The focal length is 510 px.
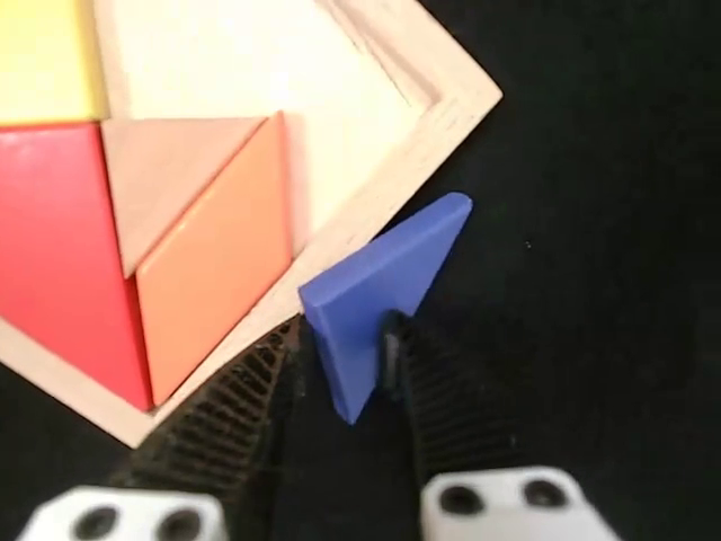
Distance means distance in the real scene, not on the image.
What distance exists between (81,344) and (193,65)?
7.0 centimetres

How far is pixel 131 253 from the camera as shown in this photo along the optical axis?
0.119 meters

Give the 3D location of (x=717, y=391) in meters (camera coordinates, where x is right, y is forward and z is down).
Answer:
(0.104, 0.147, 0.037)

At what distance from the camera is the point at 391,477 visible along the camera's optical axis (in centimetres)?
14.5

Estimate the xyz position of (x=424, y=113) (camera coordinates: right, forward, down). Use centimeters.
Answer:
(1.6, 11.9, -3.5)

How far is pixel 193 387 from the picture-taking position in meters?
0.127

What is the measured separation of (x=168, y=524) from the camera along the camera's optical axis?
0.239 feet

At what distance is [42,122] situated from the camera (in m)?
0.110

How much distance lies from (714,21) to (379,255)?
0.324 feet

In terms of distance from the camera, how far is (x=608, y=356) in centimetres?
14.1

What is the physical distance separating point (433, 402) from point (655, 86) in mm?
95

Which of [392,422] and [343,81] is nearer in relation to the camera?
[343,81]

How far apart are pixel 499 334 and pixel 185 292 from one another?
0.081 metres

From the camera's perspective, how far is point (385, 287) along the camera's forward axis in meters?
0.118

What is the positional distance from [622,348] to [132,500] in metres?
0.125

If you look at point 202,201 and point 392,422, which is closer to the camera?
point 202,201

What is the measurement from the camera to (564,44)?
0.121 m

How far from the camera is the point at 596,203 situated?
0.429ft

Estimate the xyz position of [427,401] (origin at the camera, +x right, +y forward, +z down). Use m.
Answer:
(0.014, 0.098, 0.027)

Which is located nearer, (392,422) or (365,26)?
(365,26)

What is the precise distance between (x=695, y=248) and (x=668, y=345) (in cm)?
2.8
